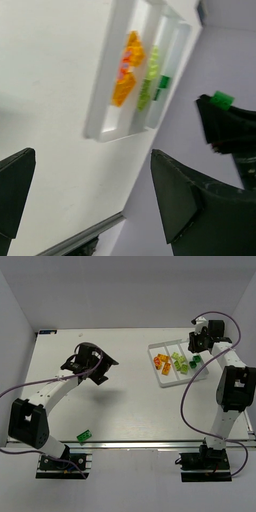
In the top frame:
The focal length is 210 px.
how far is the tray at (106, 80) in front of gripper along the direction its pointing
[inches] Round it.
about 8 inches
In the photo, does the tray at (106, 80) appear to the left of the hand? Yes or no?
no
